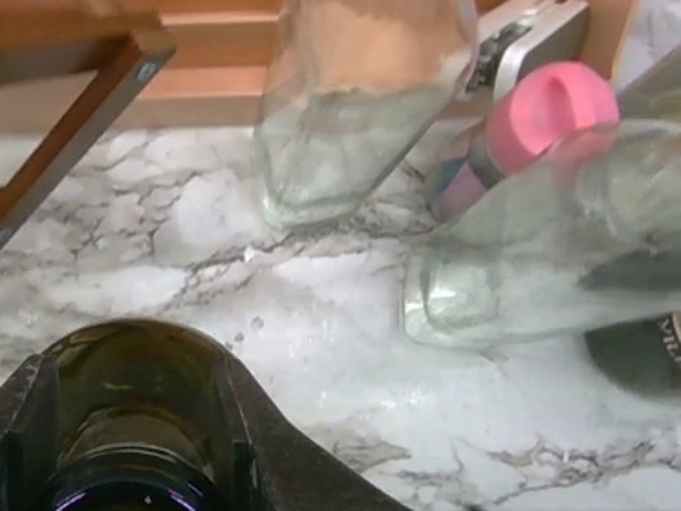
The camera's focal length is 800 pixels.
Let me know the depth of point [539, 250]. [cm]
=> Its depth is about 29.5 cm.
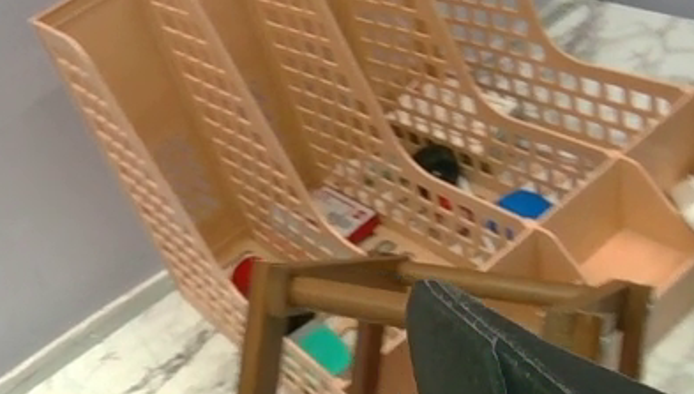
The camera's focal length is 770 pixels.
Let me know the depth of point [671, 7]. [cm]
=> Its depth is about 84.9 cm.
